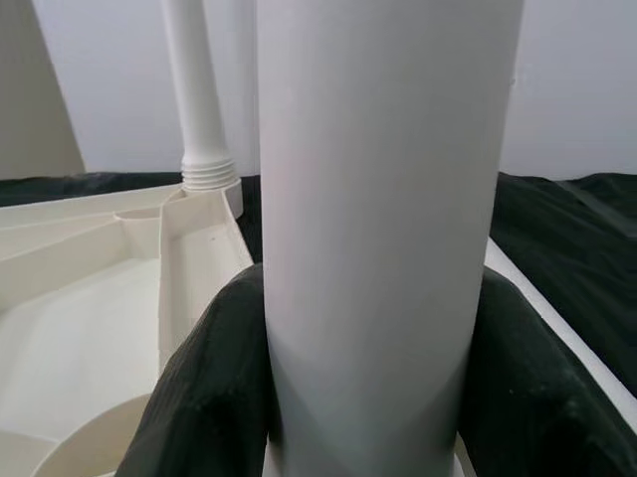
**Question:** How far is the surface at (212, 130) from where the picture was taken (cm)?
**Answer:** It's roughly 45.3 centimeters from the lens.

**Question:** Range to the surface at (407, 168) (cm)?
**Answer:** 5.4 centimeters.

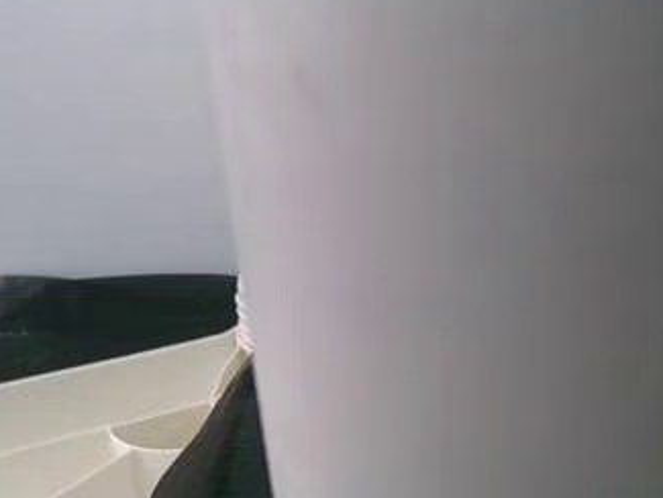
**Question:** How far is the surface at (158, 184) from where the picture was taken (cm)?
**Answer:** It's roughly 46.9 centimeters from the lens.

**Question:** Range to the surface at (129, 198) (cm)?
**Answer:** 47.5 centimeters.

